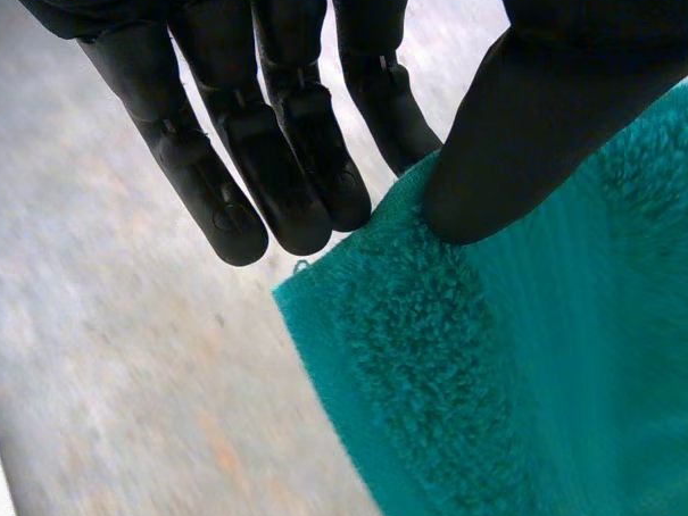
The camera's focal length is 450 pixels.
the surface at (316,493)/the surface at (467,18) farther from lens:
the surface at (467,18)
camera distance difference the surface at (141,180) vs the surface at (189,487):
19.6 cm
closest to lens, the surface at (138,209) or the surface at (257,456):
the surface at (257,456)
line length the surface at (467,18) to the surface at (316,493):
77.7 cm
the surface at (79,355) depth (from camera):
58.8 cm
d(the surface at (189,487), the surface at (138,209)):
39.7 cm
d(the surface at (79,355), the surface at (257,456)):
28.1 cm
